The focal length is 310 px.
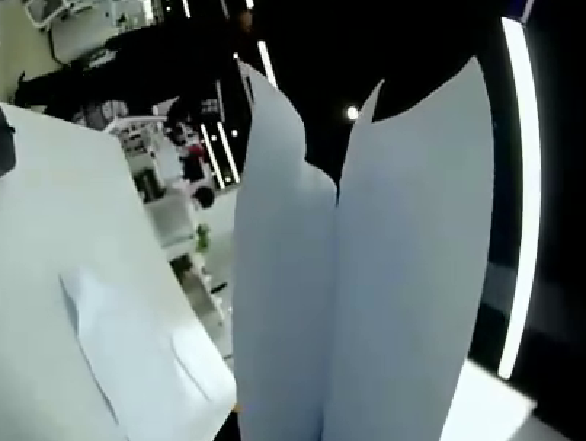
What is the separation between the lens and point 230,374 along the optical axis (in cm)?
115.7

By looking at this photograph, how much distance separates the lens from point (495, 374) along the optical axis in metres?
2.227

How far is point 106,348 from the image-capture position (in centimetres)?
24.9

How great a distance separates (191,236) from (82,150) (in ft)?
7.138

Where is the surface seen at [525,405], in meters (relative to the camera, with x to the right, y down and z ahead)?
(2.045, 1.602, 1.737)

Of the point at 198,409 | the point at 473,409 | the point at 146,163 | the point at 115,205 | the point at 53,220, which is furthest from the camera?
the point at 146,163

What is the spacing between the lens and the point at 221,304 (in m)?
3.546

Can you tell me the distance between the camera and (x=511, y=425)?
1.654 m

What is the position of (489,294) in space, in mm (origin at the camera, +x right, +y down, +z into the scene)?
(1877, 688, 2438)

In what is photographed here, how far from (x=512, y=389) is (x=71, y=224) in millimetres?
3221

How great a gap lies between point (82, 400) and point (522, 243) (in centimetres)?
212.8

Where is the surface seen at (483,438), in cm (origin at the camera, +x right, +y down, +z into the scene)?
(158.3, 180.9, 169.8)

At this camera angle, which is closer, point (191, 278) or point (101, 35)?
point (101, 35)

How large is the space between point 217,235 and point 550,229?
4.405 metres

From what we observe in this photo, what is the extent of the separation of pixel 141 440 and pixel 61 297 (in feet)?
0.487

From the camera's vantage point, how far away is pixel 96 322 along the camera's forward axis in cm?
25.6

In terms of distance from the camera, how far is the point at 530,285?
156.4 centimetres

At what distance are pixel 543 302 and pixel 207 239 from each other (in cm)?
373.7

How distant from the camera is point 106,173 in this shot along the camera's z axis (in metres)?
0.570

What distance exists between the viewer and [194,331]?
0.881m

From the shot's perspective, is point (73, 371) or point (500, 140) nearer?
point (73, 371)

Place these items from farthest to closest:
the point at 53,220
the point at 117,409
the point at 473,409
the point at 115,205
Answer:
the point at 473,409
the point at 115,205
the point at 53,220
the point at 117,409

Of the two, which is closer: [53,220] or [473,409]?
[53,220]
